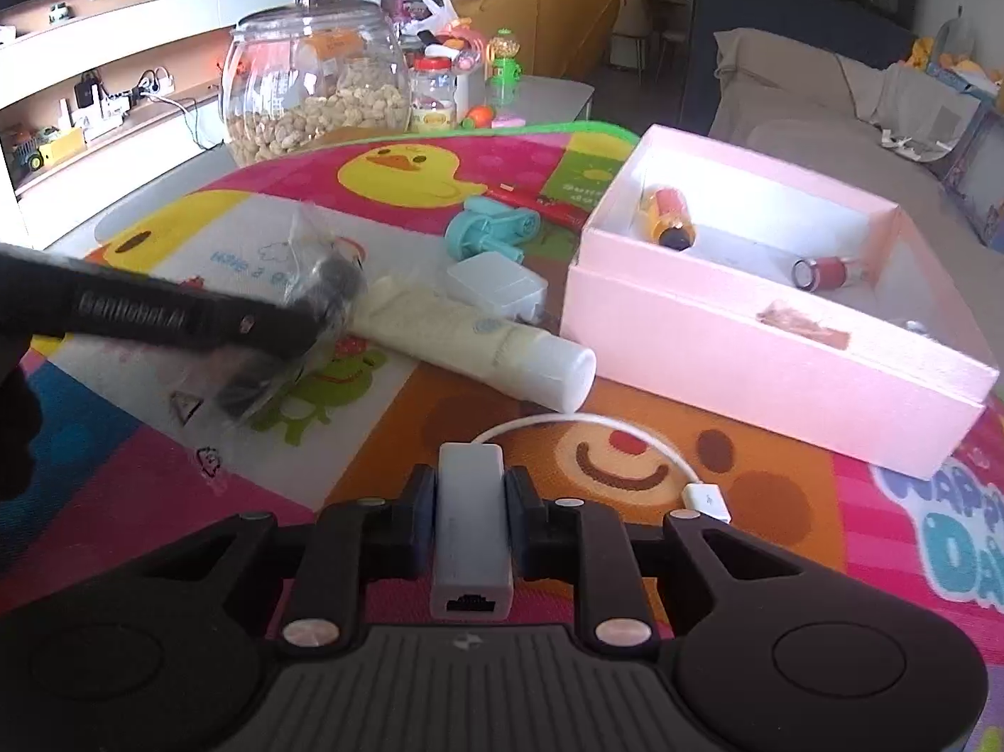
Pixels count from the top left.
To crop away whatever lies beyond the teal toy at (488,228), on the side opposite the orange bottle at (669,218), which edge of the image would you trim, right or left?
Left.
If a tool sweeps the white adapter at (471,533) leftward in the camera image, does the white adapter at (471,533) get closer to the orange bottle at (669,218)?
No.
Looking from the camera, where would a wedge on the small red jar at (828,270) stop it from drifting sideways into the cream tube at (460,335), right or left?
Left.
